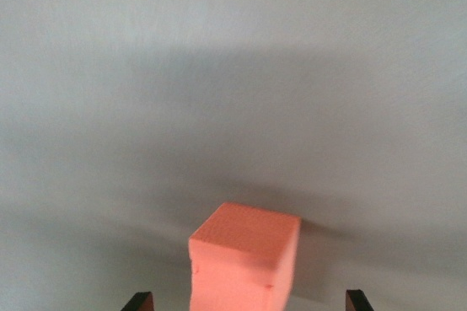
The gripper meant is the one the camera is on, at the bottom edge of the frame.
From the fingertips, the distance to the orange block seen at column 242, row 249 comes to 1.4 in.
